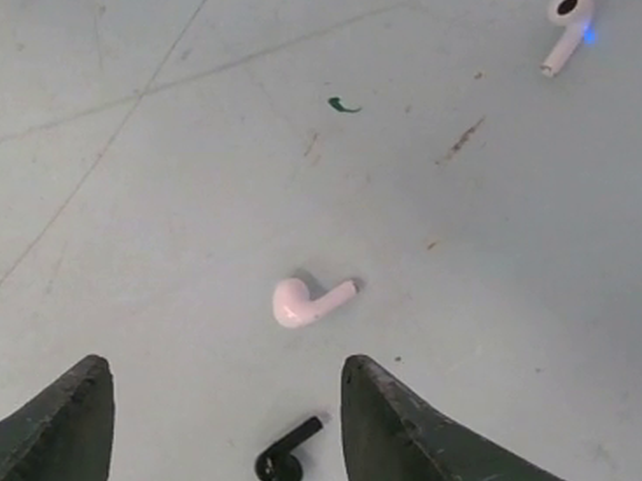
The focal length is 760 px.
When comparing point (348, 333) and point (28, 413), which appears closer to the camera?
point (28, 413)

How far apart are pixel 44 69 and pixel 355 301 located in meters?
0.15

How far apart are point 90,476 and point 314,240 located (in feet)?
0.59

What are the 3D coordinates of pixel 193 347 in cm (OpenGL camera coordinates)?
(-5.0, -4.2, -28.9)

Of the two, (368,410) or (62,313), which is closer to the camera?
(368,410)

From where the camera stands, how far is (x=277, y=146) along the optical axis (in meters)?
0.29

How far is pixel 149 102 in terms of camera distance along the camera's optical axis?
29.5 centimetres

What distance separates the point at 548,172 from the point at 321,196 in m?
0.08

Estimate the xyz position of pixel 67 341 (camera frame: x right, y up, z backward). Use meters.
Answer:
(-0.102, -0.041, -0.291)

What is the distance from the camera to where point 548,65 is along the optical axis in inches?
11.31

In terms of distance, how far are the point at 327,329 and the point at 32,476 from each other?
0.21 m

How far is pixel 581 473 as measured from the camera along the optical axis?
283 millimetres

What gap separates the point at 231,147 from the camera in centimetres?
29.3

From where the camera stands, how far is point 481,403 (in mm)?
285

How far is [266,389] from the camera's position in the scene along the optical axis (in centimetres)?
28.7

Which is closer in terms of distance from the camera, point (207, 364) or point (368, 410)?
point (368, 410)

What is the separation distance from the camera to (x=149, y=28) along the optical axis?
0.972ft

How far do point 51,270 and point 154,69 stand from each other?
0.295 feet

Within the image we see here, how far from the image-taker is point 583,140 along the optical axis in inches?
11.40

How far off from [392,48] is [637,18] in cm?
8.7

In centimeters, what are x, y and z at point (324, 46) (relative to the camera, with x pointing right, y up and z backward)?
(0.0, 7.4, -29.4)
